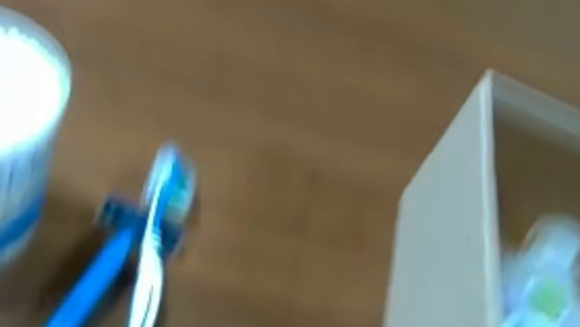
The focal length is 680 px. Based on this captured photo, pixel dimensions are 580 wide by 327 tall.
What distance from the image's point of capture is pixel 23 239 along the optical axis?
0.303m

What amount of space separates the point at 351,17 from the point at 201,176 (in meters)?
0.256

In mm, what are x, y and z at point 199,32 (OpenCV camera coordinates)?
(-63, -93, 478)

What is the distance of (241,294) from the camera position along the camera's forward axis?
1.096 ft

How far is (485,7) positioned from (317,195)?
0.349 m

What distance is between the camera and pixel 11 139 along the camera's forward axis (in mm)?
252

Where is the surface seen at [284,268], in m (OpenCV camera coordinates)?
(-0.002, 0.054, 0.355)

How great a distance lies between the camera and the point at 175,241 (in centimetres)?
33.7

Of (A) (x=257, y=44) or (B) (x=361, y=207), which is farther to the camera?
(A) (x=257, y=44)

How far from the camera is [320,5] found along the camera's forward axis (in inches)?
22.38

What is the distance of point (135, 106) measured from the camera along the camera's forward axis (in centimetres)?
40.1

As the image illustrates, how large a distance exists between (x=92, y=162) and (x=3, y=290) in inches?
3.44

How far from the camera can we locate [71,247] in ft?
1.047

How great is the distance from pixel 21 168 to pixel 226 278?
0.386ft

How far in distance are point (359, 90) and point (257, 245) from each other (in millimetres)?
183

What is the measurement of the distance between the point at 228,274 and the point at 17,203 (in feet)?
0.353

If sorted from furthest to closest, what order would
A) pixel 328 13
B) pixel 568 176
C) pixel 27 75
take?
1. pixel 328 13
2. pixel 568 176
3. pixel 27 75

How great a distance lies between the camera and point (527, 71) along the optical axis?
0.626m

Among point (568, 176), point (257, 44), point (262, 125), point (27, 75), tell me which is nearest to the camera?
point (27, 75)

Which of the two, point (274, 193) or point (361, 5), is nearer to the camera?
point (274, 193)

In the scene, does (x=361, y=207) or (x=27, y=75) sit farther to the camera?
(x=361, y=207)

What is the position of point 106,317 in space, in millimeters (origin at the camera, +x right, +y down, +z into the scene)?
(-79, 66, 301)

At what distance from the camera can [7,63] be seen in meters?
0.277
